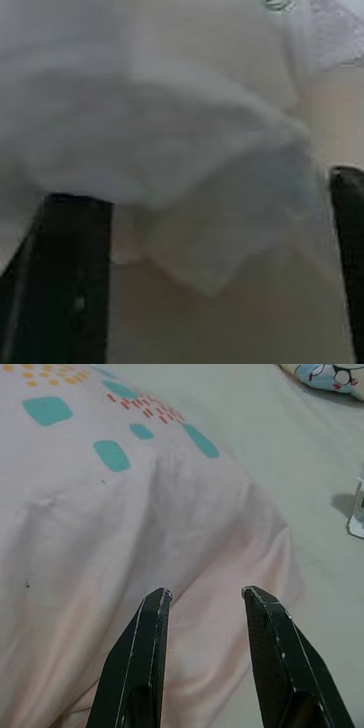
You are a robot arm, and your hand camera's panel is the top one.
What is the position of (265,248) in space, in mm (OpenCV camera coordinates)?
(12, 9, 107)

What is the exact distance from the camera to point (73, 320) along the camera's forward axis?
0.249ft

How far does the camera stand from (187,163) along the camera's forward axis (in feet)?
0.302

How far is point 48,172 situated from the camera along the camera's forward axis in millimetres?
93

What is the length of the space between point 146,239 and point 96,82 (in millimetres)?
25

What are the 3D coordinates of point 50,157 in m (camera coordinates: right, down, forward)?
(-0.016, -0.003, 0.092)

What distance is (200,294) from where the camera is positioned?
104mm

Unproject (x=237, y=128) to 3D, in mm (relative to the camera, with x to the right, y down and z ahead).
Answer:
(7, -7, 92)

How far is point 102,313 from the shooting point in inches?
3.38

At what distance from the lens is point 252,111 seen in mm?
92

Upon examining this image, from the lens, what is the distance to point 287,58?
0.121 m

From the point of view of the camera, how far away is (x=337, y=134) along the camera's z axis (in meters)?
0.124

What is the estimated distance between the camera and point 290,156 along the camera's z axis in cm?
9.8
